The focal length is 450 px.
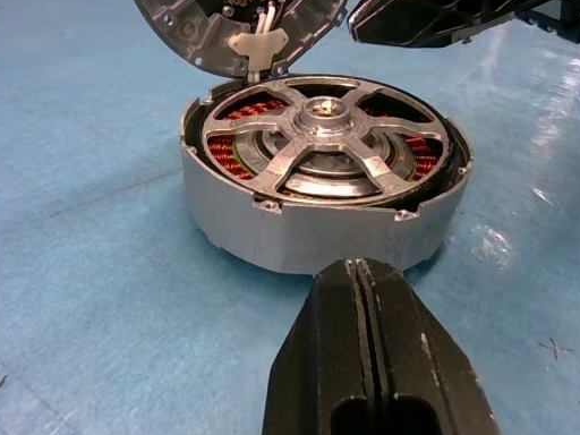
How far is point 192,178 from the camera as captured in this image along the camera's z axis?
14.2 centimetres

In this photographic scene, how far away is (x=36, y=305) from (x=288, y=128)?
9.2 cm

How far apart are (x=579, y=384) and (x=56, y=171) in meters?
0.194

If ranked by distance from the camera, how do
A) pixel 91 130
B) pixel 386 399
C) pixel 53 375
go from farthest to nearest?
pixel 91 130, pixel 53 375, pixel 386 399

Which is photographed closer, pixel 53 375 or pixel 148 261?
pixel 53 375

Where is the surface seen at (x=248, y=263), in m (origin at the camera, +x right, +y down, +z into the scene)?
(-0.013, 0.015, 0.149)

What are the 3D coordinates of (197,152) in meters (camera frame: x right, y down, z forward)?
(-0.029, -0.021, 0.145)

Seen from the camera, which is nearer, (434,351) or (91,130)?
(434,351)

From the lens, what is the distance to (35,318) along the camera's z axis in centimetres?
12.6

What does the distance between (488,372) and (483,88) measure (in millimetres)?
220

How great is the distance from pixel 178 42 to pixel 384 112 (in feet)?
0.258

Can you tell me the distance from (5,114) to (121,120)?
0.178 feet

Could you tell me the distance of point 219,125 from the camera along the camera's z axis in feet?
0.500

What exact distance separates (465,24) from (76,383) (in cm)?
14.6

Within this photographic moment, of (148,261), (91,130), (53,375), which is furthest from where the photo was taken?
(91,130)

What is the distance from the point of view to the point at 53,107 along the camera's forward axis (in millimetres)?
224

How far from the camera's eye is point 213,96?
16.8 centimetres

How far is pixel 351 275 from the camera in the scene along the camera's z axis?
0.087m

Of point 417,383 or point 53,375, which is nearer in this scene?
point 417,383

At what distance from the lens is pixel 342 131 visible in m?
0.146

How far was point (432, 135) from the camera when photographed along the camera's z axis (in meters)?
0.155

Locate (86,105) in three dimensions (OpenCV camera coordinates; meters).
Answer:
(-0.101, -0.055, 0.227)

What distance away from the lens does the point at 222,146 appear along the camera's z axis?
14.8cm
